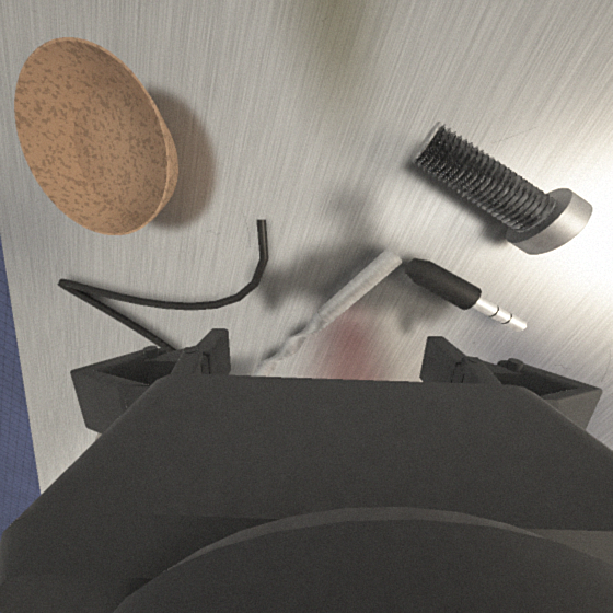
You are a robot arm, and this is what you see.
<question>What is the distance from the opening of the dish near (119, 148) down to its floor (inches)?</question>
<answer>About 0.7 in.</answer>
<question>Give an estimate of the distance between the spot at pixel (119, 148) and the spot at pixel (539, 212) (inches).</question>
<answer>About 7.6 in.</answer>
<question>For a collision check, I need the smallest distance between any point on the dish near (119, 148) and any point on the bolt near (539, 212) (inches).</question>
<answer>About 4.1 in.</answer>
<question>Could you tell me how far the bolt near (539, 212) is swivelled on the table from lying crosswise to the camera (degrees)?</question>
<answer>About 30 deg.</answer>
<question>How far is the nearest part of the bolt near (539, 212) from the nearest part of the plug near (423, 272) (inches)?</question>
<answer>About 0.9 in.</answer>
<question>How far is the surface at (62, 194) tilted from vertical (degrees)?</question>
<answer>About 25 deg.</answer>
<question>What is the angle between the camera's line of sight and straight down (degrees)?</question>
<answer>About 23 deg.</answer>
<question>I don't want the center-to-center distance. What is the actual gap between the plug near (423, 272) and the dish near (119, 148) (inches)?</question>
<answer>About 4.7 in.</answer>
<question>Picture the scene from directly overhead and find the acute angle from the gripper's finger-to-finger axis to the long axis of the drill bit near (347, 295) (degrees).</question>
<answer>About 48 deg.</answer>
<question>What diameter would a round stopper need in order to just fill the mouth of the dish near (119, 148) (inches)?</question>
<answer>About 2.9 in.</answer>
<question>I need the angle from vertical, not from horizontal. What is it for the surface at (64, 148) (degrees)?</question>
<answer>About 27 deg.</answer>
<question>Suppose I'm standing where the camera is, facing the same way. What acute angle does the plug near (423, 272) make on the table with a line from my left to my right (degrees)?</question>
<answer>About 27 deg.</answer>
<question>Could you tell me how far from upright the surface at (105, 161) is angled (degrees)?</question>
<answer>About 90 deg.</answer>
